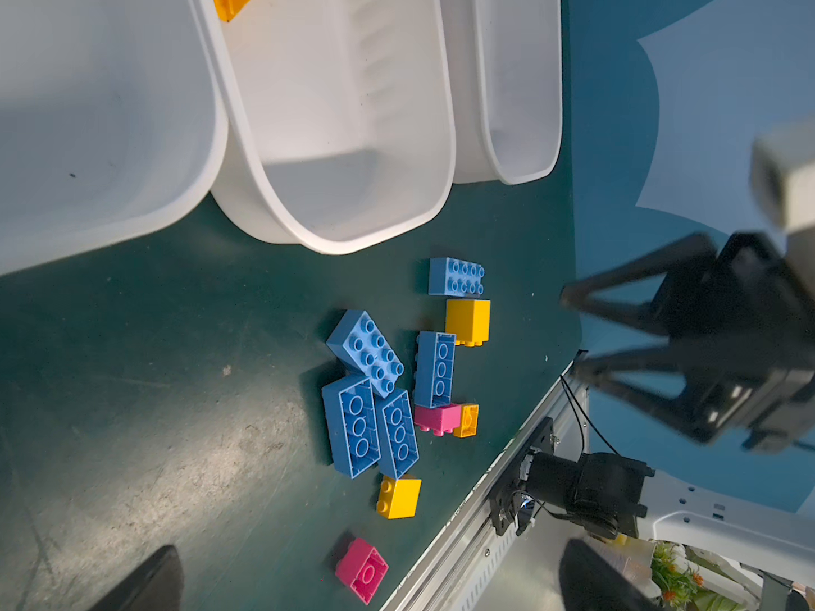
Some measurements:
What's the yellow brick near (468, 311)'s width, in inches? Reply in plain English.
A gripper closing on the yellow brick near (468, 311) needs an opening of about 1.7 in.

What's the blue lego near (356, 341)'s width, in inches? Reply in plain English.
A gripper closing on the blue lego near (356, 341) needs an opening of about 1.3 in.

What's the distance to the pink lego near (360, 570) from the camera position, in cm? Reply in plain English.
The pink lego near (360, 570) lies at roughly 29.9 cm from the camera.

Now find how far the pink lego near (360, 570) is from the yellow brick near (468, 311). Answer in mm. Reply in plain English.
The distance separating the yellow brick near (468, 311) and the pink lego near (360, 570) is roughly 230 mm.

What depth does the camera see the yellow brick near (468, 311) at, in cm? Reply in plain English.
The camera sees the yellow brick near (468, 311) at a depth of 36.7 cm.

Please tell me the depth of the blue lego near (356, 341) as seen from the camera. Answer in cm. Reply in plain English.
Looking through the camera, the blue lego near (356, 341) is about 27.0 cm away.

